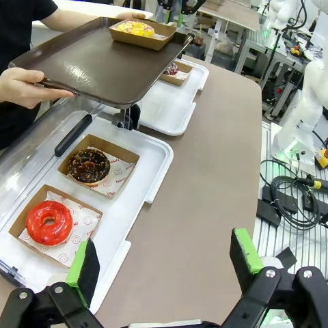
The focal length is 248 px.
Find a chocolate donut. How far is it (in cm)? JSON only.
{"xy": [87, 166], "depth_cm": 53.3}
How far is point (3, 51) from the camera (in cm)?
49.9
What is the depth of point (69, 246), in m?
0.444
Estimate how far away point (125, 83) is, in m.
0.440
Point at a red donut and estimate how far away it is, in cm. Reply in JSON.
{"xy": [49, 221], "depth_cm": 44.7}
